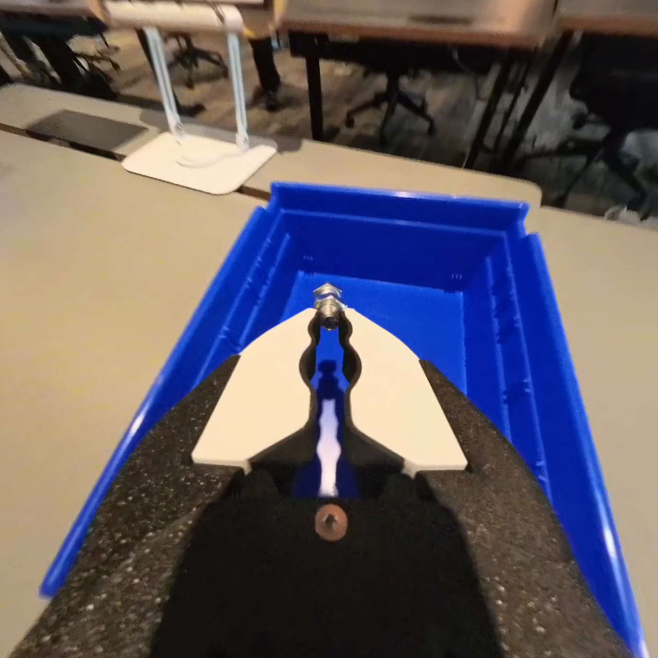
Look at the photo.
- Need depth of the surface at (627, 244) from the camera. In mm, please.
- Somewhere near 341 mm.
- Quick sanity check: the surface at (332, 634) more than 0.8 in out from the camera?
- yes
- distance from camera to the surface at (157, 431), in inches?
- Close to 2.7 in.
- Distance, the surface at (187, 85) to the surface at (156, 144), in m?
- It's about 3.208 m.
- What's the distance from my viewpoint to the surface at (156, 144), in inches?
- Close to 19.4 in.
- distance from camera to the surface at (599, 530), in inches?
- 4.4 in.
